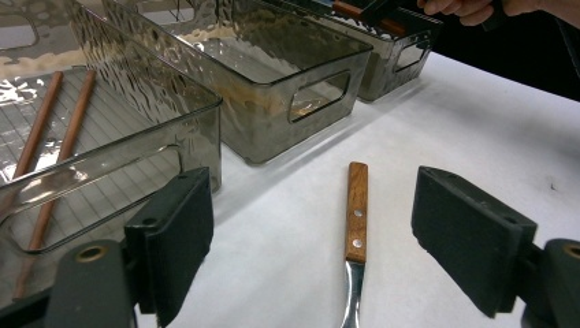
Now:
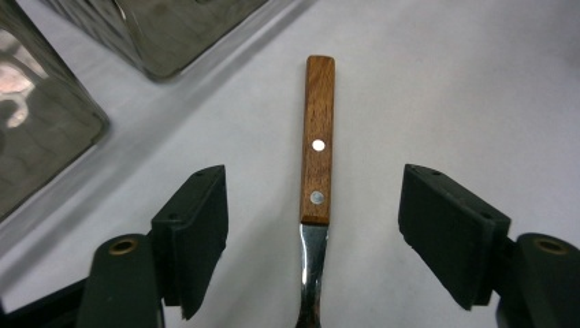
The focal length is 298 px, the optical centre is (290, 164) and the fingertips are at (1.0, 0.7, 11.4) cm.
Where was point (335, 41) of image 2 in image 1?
[367, 156]
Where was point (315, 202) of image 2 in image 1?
[356, 246]
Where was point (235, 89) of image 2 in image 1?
[301, 176]
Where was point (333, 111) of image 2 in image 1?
[367, 197]
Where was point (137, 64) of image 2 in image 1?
[242, 153]
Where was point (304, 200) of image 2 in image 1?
[348, 244]
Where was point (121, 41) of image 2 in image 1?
[238, 136]
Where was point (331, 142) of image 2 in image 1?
[367, 213]
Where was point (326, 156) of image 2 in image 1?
[363, 220]
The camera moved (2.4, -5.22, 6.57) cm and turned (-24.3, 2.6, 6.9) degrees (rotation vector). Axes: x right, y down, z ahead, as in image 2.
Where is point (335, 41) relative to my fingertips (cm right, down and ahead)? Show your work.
In image 1: (367, 156)
Lens distortion: small
With the camera's turn undone = (367, 156) rotated by (24.3, -2.6, -6.9) degrees = (351, 11)
Shift in y = 11 - 41 = -30 px
Pixels from centre = 11 - 164 = -153 px
Depth = (focal length · move down - pixels from centre · move ahead) / shift = (298 · (-5.22) - (-153) · 6.57) / (-30) = (-1555.56 - (-1005.21)) / (-30) = -550.35 / (-30) = 18.3 cm
Right of the camera = (x - centre x) · depth / focal length = (335 - 290) · 18.3 / 298 = 2.8 cm
Down from the camera = (y - centre y) · depth / focal length = (41 - 164) · 18.3 / 298 = -7.6 cm
From the fingertips = (right, down, depth) - fingertips = (2.8, -7.6, 18.3) - (1.0, 0.7, 11.4) = (1.8, -8.3, 6.9) cm
Between the fingers? no
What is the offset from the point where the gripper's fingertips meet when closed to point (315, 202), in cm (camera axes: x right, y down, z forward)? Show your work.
In image 1: (356, 246)
Lens distortion: small
With the camera's turn undone = (356, 246) rotated by (24.3, -2.6, -6.9) degrees = (342, 110)
Shift in y = 110 - 202 = -92 px
Pixels from centre = 110 - 164 = -54 px
Depth = (focal length · move down - pixels from centre · move ahead) / shift = (298 · (-5.22) - (-54) · 6.57) / (-92) = (-1555.56 - (-354.78)) / (-92) = -1200.78 / (-92) = 13.1 cm
Right of the camera = (x - centre x) · depth / focal length = (315 - 290) · 13.1 / 298 = 1.1 cm
Down from the camera = (y - centre y) · depth / focal length = (202 - 164) · 13.1 / 298 = 1.7 cm
From the fingertips = (right, down, depth) - fingertips = (1.1, 1.7, 13.1) - (1.0, 0.7, 11.4) = (0.1, 1.0, 1.7) cm
Between the fingers? maybe
